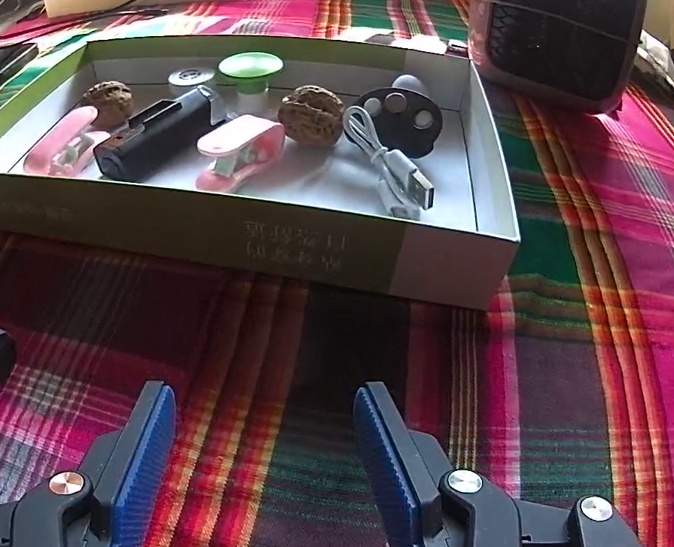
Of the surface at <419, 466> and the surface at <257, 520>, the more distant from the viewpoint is the surface at <257, 520>.
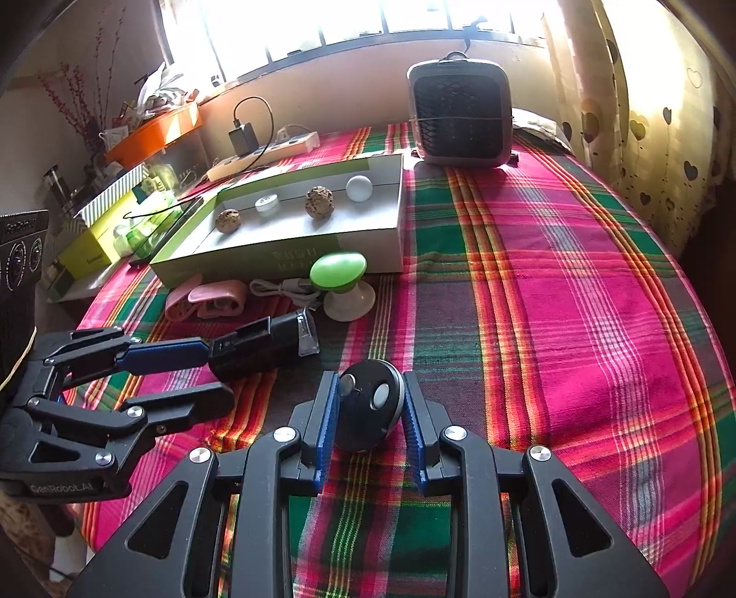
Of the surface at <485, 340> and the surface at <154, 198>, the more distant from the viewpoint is the surface at <154, 198>.
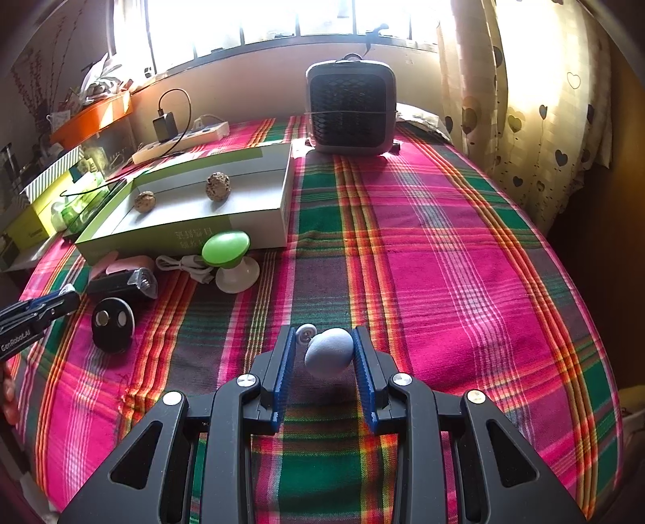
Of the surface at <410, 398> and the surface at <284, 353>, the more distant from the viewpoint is the surface at <284, 353>.
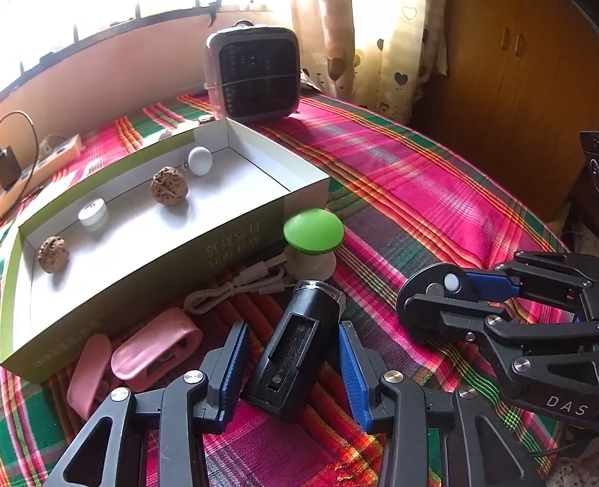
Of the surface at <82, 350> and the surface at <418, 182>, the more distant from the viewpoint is the surface at <418, 182>.
